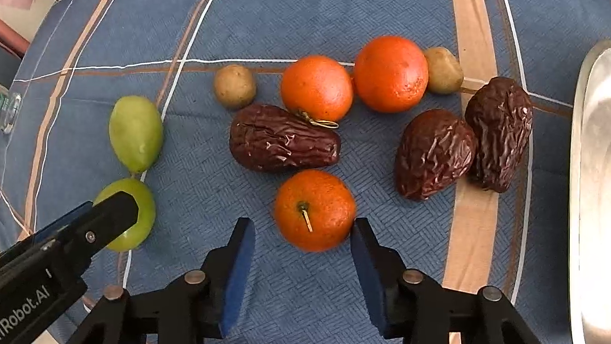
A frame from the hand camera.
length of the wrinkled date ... 5 centimeters.
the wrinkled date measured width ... 3 centimeters.
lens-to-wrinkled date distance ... 12 centimeters.
